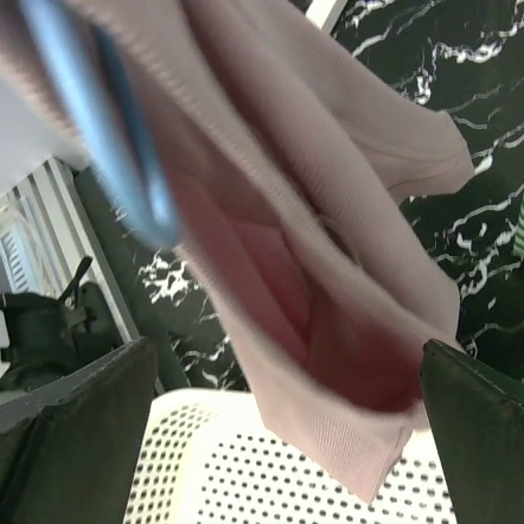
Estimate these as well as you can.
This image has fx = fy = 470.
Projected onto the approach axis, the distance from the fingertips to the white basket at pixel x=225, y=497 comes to 51 mm.
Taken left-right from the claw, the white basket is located 58 mm to the left.
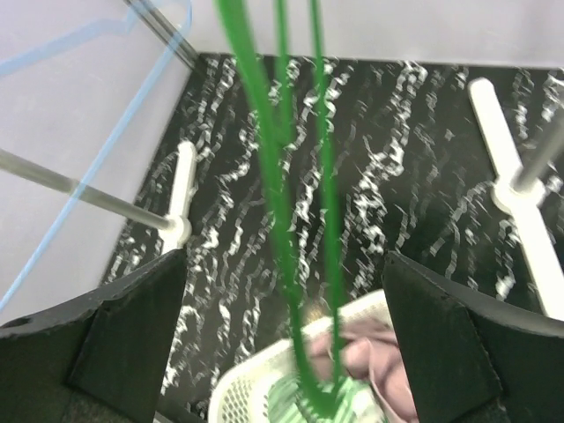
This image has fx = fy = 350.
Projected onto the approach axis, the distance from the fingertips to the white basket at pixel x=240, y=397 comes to 41 mm.
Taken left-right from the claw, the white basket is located 65 mm to the left.
